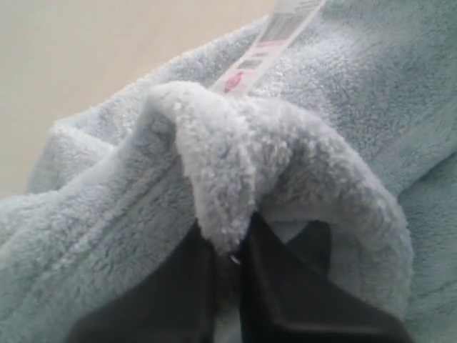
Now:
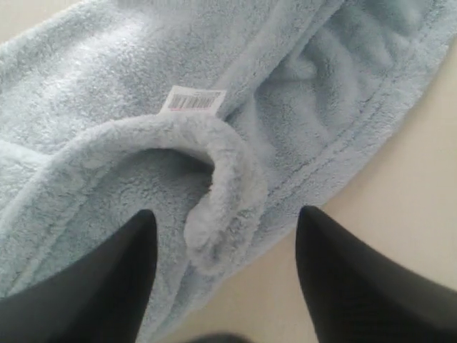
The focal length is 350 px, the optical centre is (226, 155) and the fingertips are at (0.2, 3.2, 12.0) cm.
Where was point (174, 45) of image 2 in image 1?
[392, 63]
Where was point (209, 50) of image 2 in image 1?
[430, 73]
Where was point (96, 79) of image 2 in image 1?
[303, 93]
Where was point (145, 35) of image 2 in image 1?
[359, 49]
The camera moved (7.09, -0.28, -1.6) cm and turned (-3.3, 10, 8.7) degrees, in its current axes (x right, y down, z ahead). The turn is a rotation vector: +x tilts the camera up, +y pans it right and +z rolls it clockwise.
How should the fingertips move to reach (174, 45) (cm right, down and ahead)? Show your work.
In image 1: (392, 63)
Lens distortion: small
With the camera's turn undone = (392, 63) rotated by (3.3, -10, -8.7) degrees = (308, 29)
Disparity in x = 308 - 174 = 134 px
Pixels from centre = 308 - 226 = 82 px
Depth = (focal length * move right - pixels from centre * move ahead) / disparity = (350 * 7.09 - 82 * (-1.6)) / 134 = (2481.5 - (-131.2)) / 134 = 2612.7 / 134 = 19.5 cm
Right of the camera = (x - centre x) * depth / focal length = (174 - 226) * 19.5 / 350 = -2.9 cm
Down from the camera = (y - centre y) * depth / focal length = (45 - 155) * 19.5 / 350 = -6.1 cm
Offset = (right, down, depth) - fingertips = (-2.9, -6.1, 19.5) - (0.2, 3.2, 12.0) = (-3.1, -9.3, 7.5) cm
Would closing now pinch that exact spot? no
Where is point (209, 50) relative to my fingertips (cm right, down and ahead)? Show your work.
In image 1: (430, 73)
Lens distortion: small
With the camera's turn undone = (430, 73) rotated by (3.3, -10, -8.7) degrees = (343, 35)
Disparity in x = 343 - 209 = 134 px
Pixels from centre = 343 - 226 = 117 px
Depth = (focal length * move right - pixels from centre * move ahead) / disparity = (350 * 7.09 - 117 * (-1.6)) / 134 = (2481.5 - (-187.2)) / 134 = 2668.7 / 134 = 19.9 cm
Right of the camera = (x - centre x) * depth / focal length = (209 - 226) * 19.9 / 350 = -1.0 cm
Down from the camera = (y - centre y) * depth / focal length = (50 - 155) * 19.9 / 350 = -6.0 cm
Offset = (right, down, depth) - fingertips = (-1.0, -6.0, 19.9) - (0.2, 3.2, 12.0) = (-1.2, -9.2, 7.9) cm
Would closing now pinch that exact spot? no
